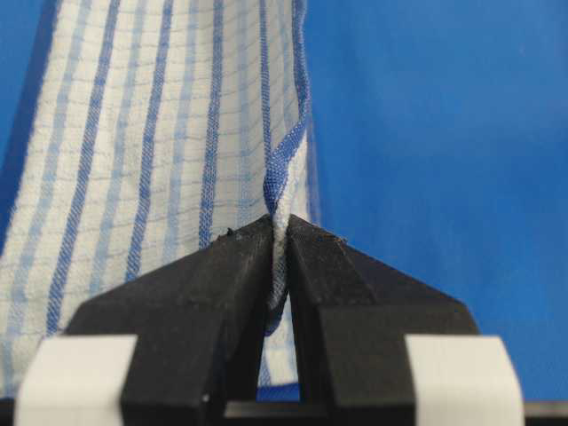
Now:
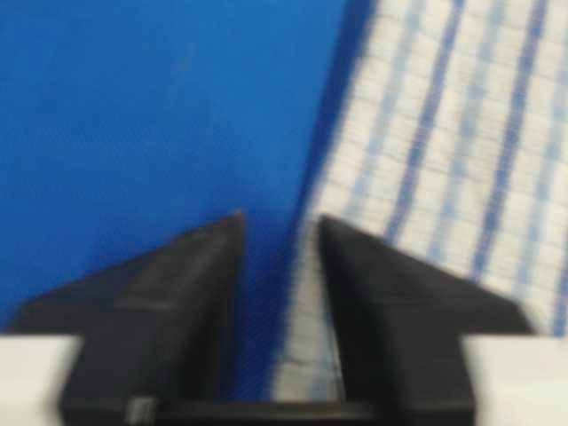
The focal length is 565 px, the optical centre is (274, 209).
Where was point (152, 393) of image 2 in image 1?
on the gripper
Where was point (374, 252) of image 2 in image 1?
on the gripper
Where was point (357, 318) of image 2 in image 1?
on the gripper
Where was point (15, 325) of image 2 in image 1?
on the gripper
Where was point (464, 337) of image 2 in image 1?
on the gripper
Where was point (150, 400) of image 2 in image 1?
on the gripper
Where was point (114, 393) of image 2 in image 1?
on the gripper
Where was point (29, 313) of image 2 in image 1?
on the gripper
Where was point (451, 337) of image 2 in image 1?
on the gripper
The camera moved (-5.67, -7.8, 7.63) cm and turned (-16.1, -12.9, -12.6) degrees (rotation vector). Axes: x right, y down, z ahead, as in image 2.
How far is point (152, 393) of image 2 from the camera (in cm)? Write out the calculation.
Same point in image 1: it moves with the camera, so can't triangulate
Depth by eye ≈ 8.8 cm
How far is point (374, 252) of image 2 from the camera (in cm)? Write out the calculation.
Same point in image 1: it moves with the camera, so can't triangulate
Depth by eye ≈ 12.4 cm
